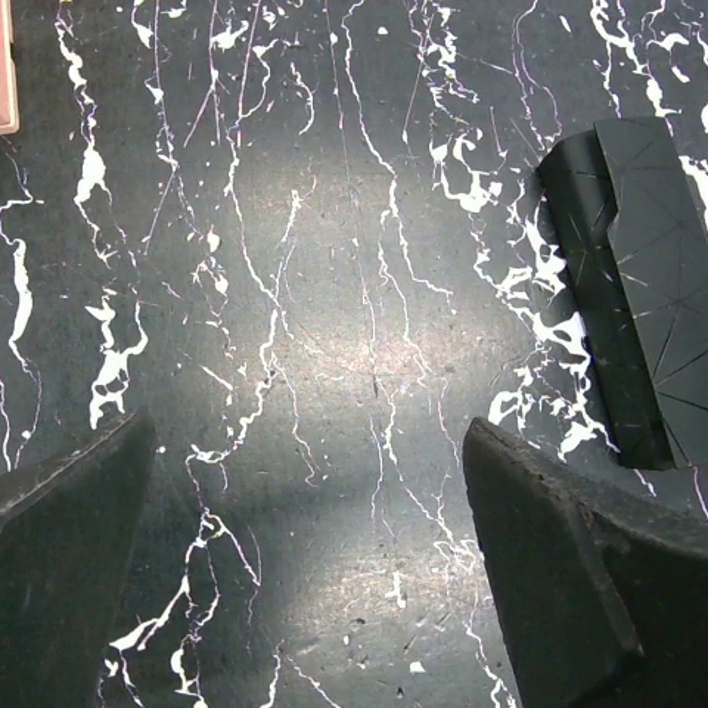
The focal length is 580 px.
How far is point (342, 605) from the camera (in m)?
0.260
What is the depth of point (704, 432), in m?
0.243
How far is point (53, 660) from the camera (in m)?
0.095
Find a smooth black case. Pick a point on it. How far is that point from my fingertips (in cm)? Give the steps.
Where the fingertips would meet: pixel (305, 431), depth ≈ 14.9 cm
Smooth black case: pixel (679, 390), depth ≈ 24.6 cm
Ahead = object depth − fingertip depth = 24.6 − 14.9 = 9.7 cm
Right of the fingertips ≈ 15.9 cm
Down from the fingertips ≈ -0.5 cm
Distance = √(ahead² + right² + down²) = √(9.7² + 15.9² + (-0.5)²) = 18.6 cm
